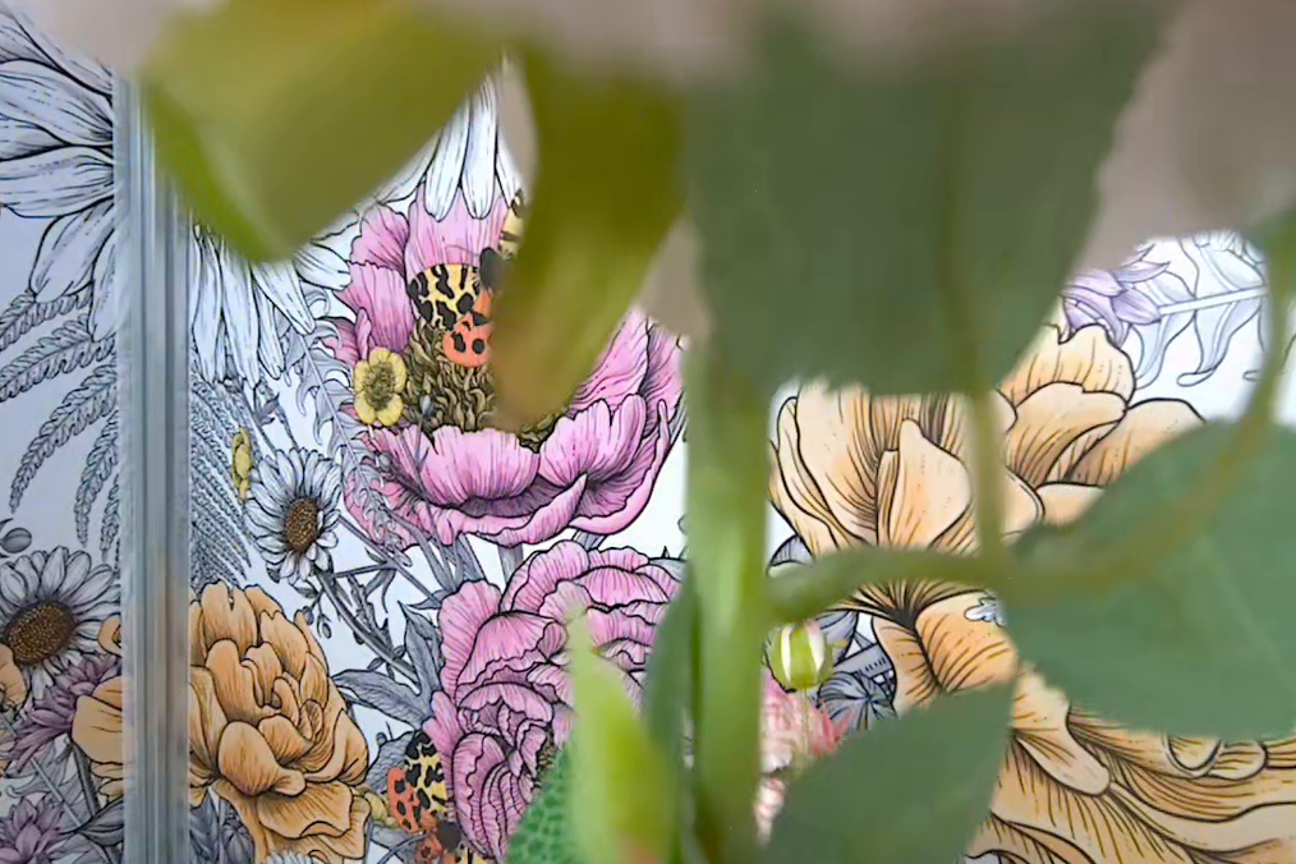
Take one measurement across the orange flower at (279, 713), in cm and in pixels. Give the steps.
Physical size ≈ 21.7 cm
Endpoints: (278, 852), (280, 607)
Apparent size = sqrt((280 - 278)^2 + (852 - 607)^2) = 245 px
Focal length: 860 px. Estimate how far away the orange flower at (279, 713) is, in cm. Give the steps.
Distance = focal length * physical size / apparent size = 860 * 21.7 / 245 = 76.2 cm
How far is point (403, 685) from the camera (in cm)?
69.4
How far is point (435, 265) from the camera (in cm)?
62.9
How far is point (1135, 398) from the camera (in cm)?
44.2
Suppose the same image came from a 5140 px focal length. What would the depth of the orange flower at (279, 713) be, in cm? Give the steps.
Distance = focal length * physical size / apparent size = 5140 * 21.7 / 245 = 455.3 cm
